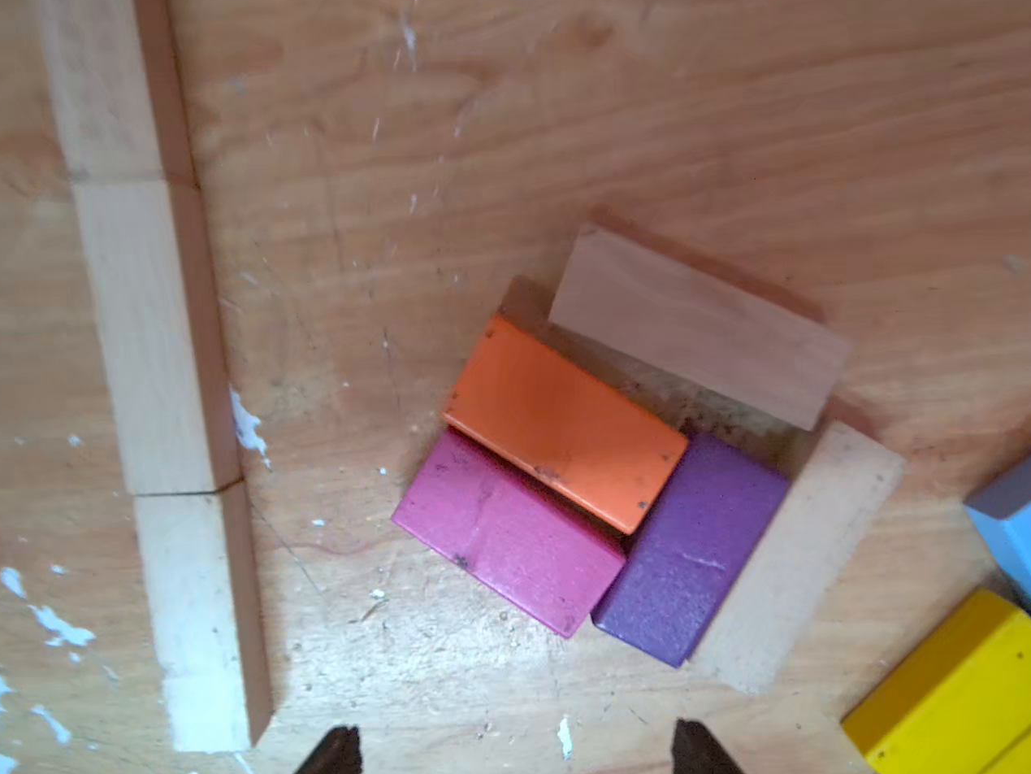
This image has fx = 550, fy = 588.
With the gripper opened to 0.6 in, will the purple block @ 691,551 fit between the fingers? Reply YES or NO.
NO.
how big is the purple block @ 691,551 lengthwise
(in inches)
About 2.4 in.
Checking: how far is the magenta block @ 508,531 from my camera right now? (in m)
About 0.151 m.
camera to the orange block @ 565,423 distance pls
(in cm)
About 14.5 cm.
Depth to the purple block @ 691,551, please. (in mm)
About 152 mm.
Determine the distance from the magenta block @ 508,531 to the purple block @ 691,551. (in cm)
About 5.1 cm.
